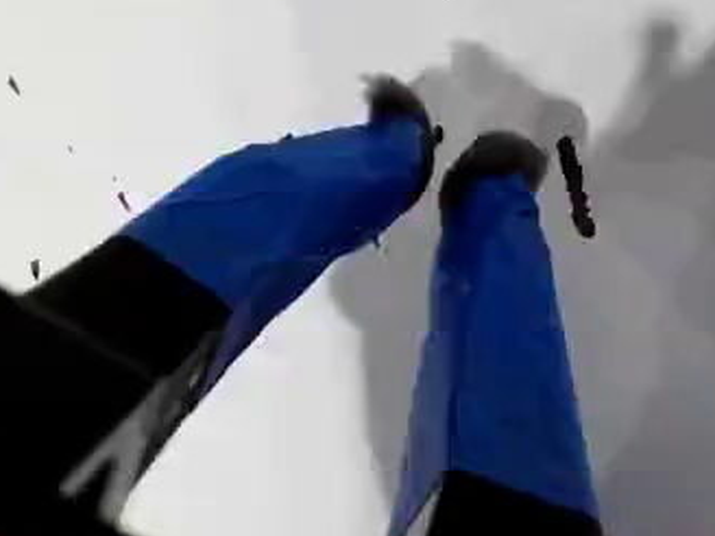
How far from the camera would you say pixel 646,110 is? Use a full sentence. The range from the camera to pixel 646,110 is 0.156 metres.
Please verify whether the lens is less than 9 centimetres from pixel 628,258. no
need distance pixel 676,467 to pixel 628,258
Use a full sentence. Measured point to point, pixel 676,467 and pixel 628,258 are 0.036 metres apart.
